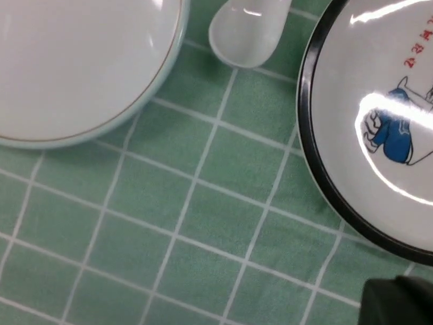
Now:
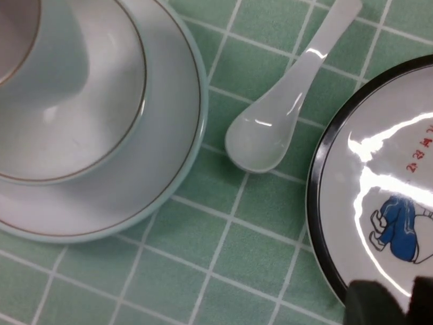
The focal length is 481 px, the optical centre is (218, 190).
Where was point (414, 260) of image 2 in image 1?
[407, 161]
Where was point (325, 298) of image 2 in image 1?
[314, 203]
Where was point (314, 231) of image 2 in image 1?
[305, 134]
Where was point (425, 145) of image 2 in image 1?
[425, 37]
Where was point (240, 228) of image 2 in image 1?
[227, 132]
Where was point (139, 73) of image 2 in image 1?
out of view
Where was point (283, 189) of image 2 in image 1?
[272, 90]
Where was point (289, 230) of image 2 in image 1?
[278, 134]
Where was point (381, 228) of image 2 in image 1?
[374, 128]
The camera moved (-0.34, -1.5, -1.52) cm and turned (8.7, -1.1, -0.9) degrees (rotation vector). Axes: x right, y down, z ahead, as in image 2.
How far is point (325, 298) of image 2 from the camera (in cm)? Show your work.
Match in image 1: (314, 203)
Lens distortion: small
Corrected for the turn = (314, 203) rotated by (-8.7, 1.1, 0.9) degrees = (324, 279)
Parallax in y = 279 - 298 = -19 px
Pixels from centre = 279 - 190 = 89 px
Depth = (focal length × move down - pixels from centre × move ahead) / parallax = (481 × (-1.5) - 89 × (-1.52)) / (-19) = (-721.5 - (-135.28)) / (-19) = -586.22 / (-19) = 30.9 cm
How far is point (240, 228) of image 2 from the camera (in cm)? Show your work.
Match in image 1: (227, 132)
Lens distortion: small
Corrected for the turn = (227, 132) rotated by (-8.7, 1.1, 0.9) degrees = (237, 206)
Parallax in y = 206 - 228 = -22 px
Pixels from centre = 206 - 190 = 16 px
Depth = (focal length × move down - pixels from centre × move ahead) / parallax = (481 × (-1.5) - 16 × (-1.52)) / (-22) = (-721.5 - (-24.32)) / (-22) = -697.18 / (-22) = 31.7 cm
